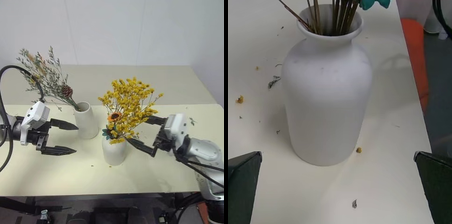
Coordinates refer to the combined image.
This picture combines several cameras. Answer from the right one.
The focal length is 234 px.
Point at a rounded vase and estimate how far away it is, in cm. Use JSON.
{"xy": [327, 88], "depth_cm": 16.4}
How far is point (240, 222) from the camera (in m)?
0.076
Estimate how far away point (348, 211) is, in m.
0.213
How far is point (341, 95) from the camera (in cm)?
16.8
